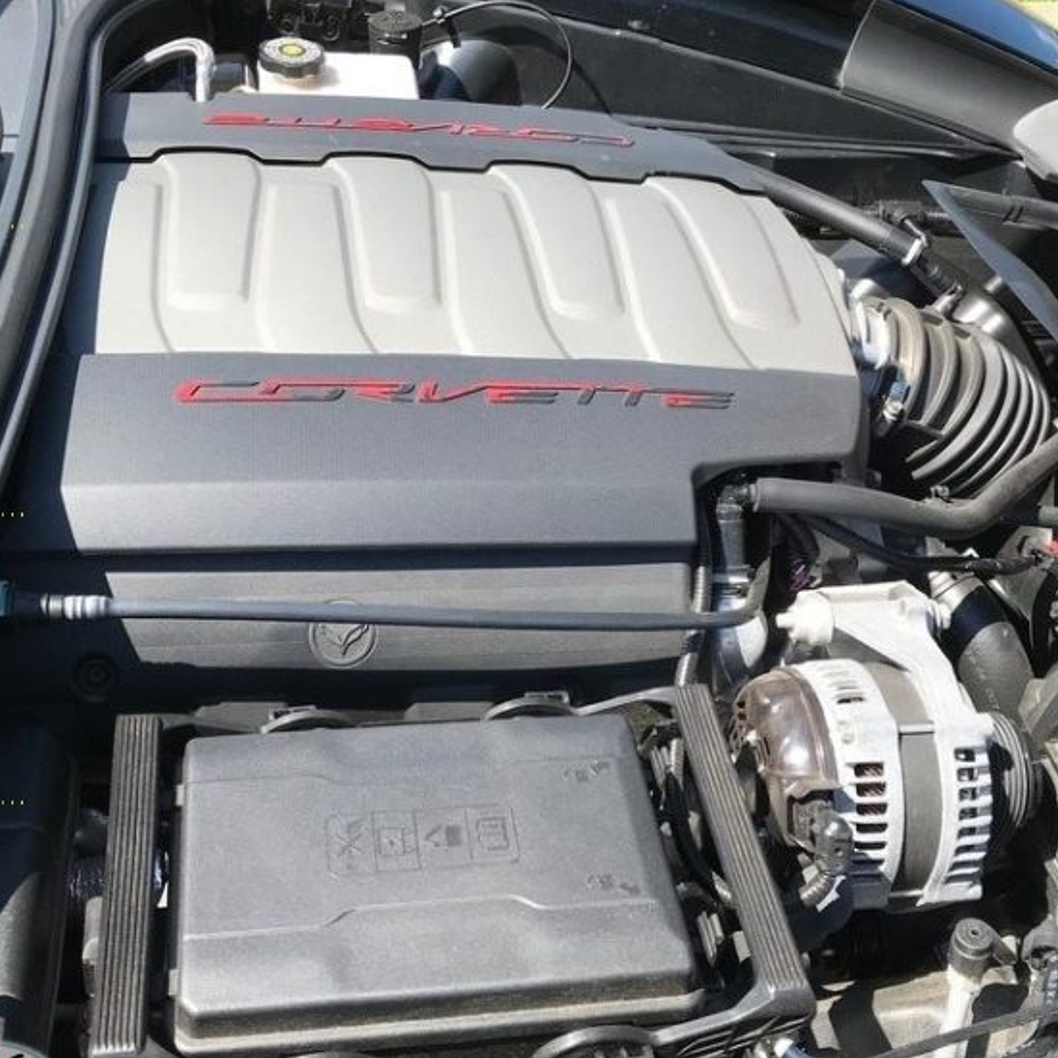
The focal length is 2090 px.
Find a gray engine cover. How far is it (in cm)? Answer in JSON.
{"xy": [413, 379], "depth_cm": 121.9}
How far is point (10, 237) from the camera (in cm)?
121.2
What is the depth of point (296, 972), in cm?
102.3
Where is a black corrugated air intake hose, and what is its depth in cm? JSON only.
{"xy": [943, 398], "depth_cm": 137.2}
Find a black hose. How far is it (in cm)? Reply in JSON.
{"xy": [358, 611], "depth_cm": 115.5}
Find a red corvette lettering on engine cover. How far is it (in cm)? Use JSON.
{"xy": [448, 394], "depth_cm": 121.9}
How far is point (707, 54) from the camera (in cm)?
172.4
